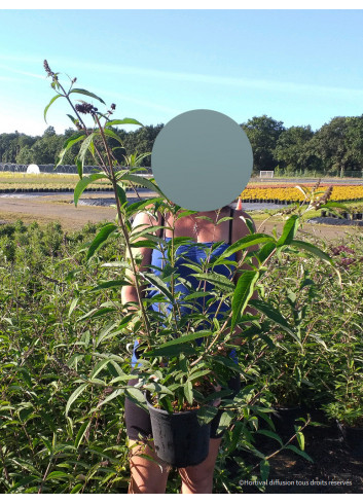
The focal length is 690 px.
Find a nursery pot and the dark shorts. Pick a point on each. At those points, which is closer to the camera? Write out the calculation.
Nursery pot: at (179, 436), depth ≈ 201.7 cm
Dark shorts: at (143, 417), depth ≈ 249.2 cm
Compare the depths: 201.7 < 249.2
Closer to the camera: nursery pot
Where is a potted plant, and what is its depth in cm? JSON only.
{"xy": [174, 335], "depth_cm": 208.8}
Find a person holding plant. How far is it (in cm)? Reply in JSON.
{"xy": [138, 416], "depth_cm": 249.6}
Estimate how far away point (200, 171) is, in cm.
161.9
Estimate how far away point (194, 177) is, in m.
1.623
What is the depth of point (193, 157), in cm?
161.6
